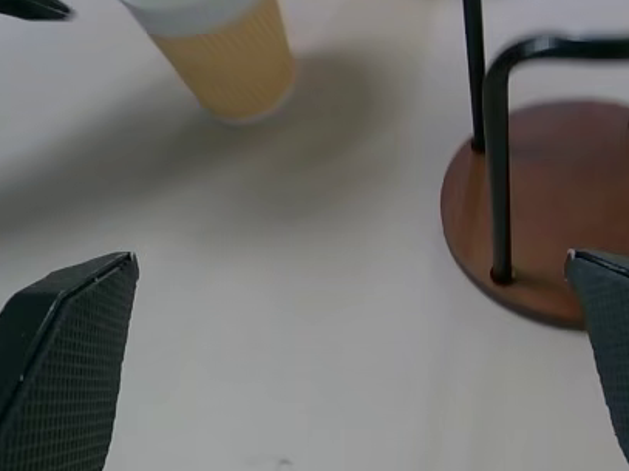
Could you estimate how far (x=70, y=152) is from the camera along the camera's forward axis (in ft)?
1.16

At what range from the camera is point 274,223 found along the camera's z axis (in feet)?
0.94

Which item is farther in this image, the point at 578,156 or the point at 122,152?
the point at 122,152

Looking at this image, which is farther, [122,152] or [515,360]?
[122,152]

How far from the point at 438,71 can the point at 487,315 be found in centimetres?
13.8

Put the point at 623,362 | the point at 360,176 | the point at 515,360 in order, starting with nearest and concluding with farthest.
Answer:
1. the point at 623,362
2. the point at 515,360
3. the point at 360,176

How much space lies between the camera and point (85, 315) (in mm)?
79

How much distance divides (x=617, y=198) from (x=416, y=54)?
0.13 m

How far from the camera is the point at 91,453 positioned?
79 millimetres

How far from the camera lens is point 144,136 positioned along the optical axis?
0.34 meters

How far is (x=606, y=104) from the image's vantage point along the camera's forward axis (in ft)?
0.89

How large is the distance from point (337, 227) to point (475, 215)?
0.197 feet

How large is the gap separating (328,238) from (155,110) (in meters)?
0.15

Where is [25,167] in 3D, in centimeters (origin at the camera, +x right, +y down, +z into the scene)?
(-17.3, -4.1, 35.4)

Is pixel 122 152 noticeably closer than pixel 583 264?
No

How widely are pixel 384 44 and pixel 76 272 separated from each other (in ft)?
0.93

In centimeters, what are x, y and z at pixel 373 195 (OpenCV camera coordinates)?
(2.7, -1.9, 28.2)

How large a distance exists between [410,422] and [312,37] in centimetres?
22.8

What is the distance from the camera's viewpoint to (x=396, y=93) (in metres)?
0.31

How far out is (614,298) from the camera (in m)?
0.09

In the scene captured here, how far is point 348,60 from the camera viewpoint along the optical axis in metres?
0.34

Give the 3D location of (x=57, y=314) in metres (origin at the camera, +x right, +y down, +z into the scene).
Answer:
(-0.031, 0.009, 0.072)

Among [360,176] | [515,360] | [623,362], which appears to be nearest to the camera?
[623,362]
